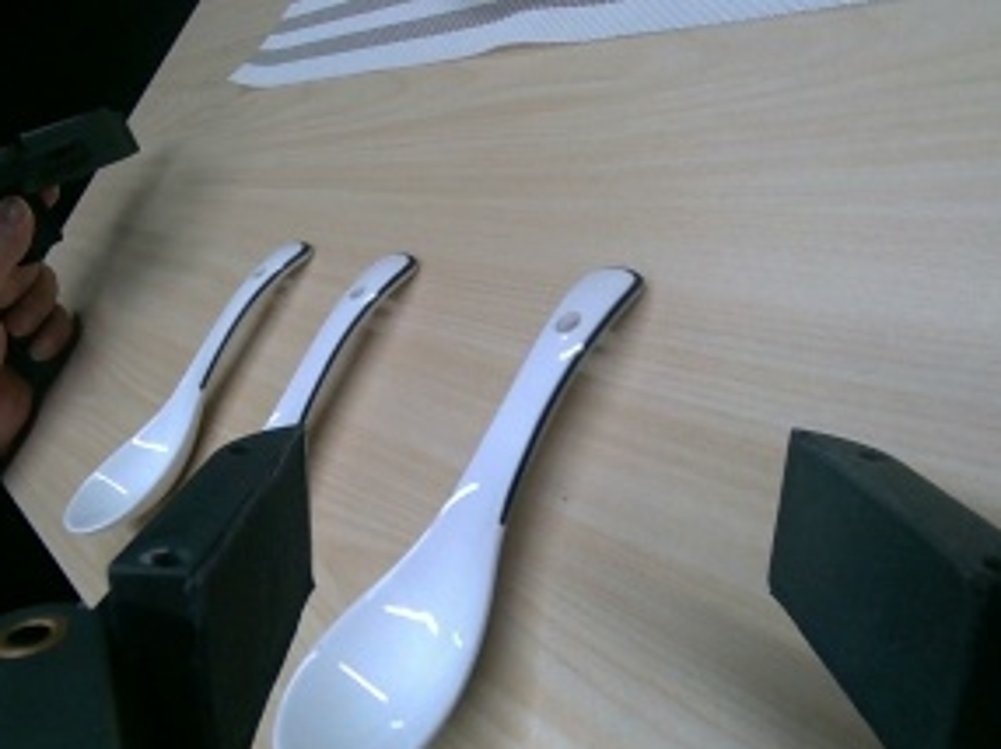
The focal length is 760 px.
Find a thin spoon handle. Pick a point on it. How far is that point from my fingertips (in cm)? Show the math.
Where the fingertips would meet: pixel (527, 478), depth: about 11.2 cm
Thin spoon handle: pixel (607, 292), depth: about 18.0 cm
Forward = object depth - fingertip depth = 18.0 - 11.2 = 6.8 cm
Right of the fingertips: about 2.4 cm
Down from the fingertips: about -3.9 cm
Distance = sqrt(forward^2 + right^2 + down^2) = sqrt(6.8^2 + 2.4^2 + (-3.9)^2) = 8.2 cm
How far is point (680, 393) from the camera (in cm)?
16.4
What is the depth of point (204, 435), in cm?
28.6
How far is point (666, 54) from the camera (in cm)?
21.1
